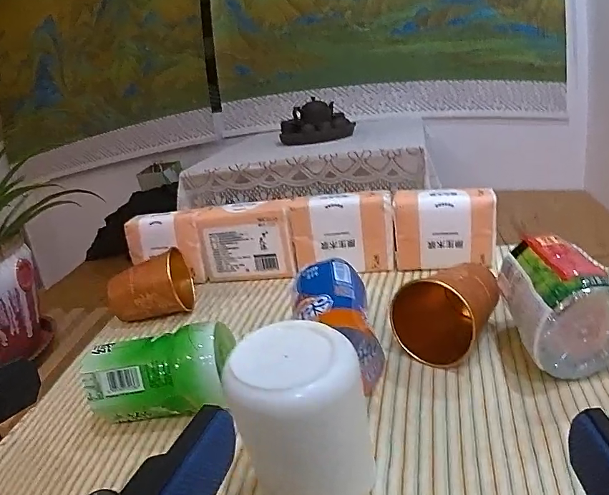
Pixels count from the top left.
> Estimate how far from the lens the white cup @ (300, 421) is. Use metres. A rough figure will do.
Approximately 0.19 metres.
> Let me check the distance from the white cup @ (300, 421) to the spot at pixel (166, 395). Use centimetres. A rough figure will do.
~15 centimetres
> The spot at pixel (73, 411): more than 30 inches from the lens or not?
No.
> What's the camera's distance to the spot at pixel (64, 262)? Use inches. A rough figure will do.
Depth: 95 inches.
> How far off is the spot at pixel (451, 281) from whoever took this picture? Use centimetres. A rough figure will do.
About 32 centimetres.
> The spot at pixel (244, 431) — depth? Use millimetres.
The depth is 207 millimetres.
